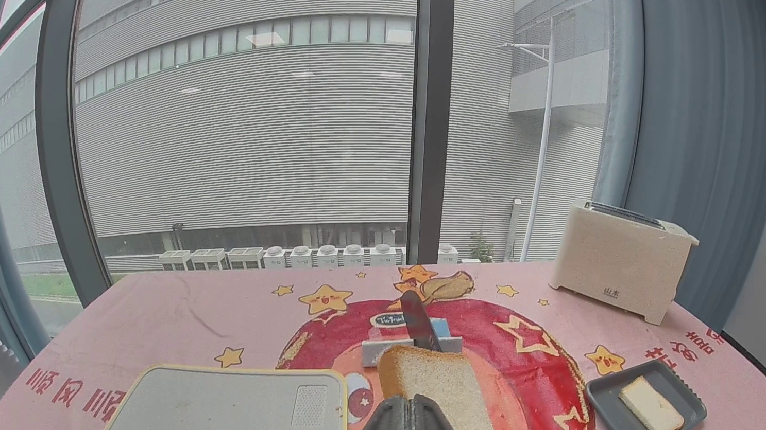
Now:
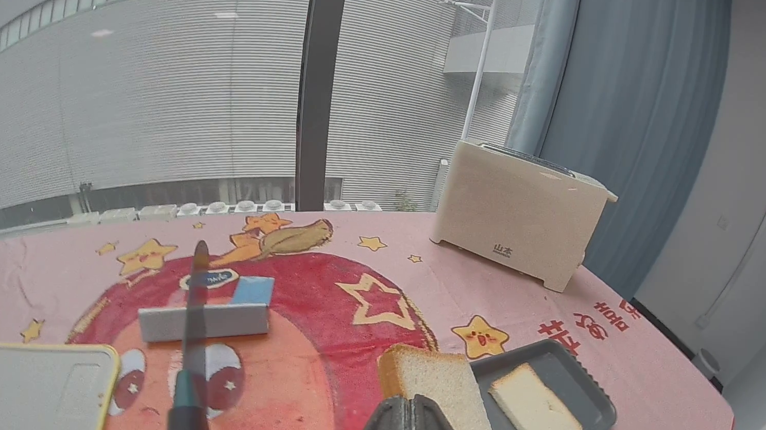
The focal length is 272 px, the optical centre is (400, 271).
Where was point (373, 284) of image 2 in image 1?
[520, 323]
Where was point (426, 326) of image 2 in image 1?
[567, 353]
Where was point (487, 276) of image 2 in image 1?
[600, 314]
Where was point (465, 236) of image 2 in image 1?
[579, 282]
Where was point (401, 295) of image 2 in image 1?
[542, 331]
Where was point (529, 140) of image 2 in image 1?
[616, 187]
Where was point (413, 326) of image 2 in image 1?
[558, 353]
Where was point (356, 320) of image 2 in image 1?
[518, 349]
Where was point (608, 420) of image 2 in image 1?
[700, 416]
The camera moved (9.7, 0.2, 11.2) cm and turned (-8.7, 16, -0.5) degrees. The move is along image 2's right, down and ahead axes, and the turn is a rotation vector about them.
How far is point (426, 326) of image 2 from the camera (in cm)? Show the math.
Match in image 1: (567, 353)
Lens distortion: too large to triangulate
Estimated depth ≈ 27.4 cm
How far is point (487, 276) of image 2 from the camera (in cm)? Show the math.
Match in image 1: (600, 314)
Lens distortion: too large to triangulate
Estimated depth ≈ 37.9 cm
